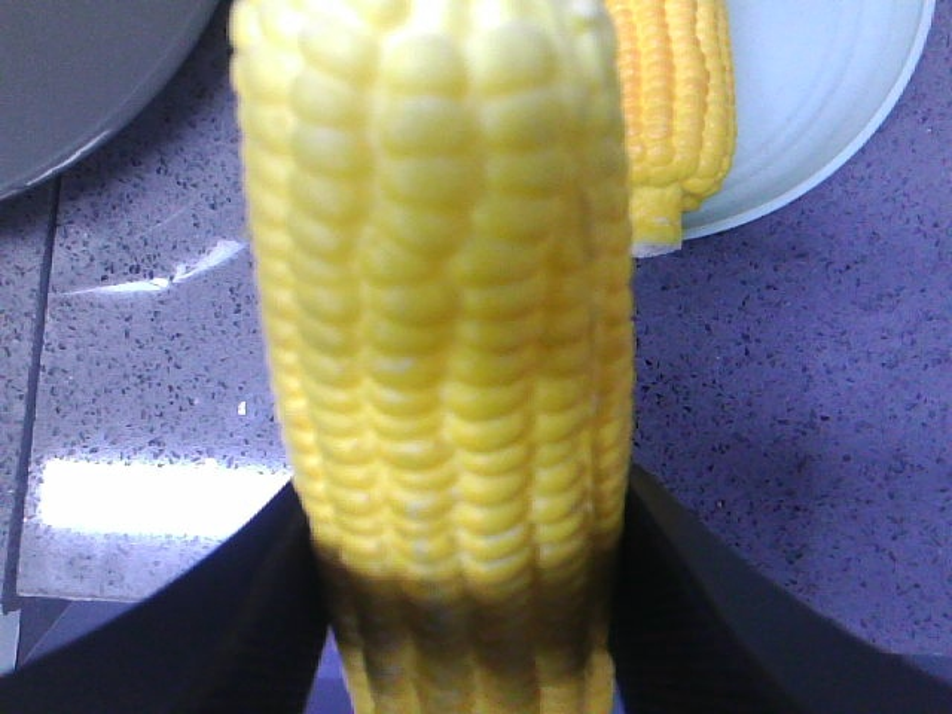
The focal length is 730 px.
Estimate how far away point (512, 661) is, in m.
0.097
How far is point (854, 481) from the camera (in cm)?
24.0
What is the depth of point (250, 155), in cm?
7.2
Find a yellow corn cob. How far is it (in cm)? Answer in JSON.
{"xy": [435, 142], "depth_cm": 6.5}
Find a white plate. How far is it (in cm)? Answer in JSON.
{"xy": [824, 67], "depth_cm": 24.4}
